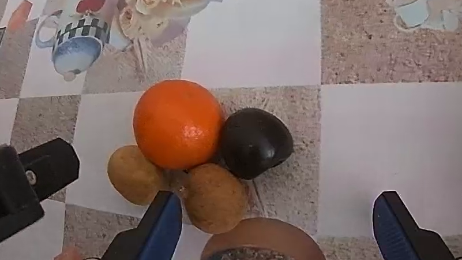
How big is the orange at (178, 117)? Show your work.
Physical span ≈ 3.3 cm
Edge pixels: (178, 80), (178, 169)
Span in the image = 169 − 80 = 89 px
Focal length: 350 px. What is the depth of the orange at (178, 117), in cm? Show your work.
Distance from the camera = focal length × physical span ÷ span in the image = 350 × 3.3 ÷ 89 = 13.0 cm
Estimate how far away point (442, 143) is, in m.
0.13
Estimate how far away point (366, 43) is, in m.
0.14
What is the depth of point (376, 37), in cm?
14.4
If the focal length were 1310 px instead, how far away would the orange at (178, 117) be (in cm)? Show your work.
Distance from the camera = focal length × physical span ÷ span in the image = 1310 × 3.3 ÷ 89 = 48.6 cm
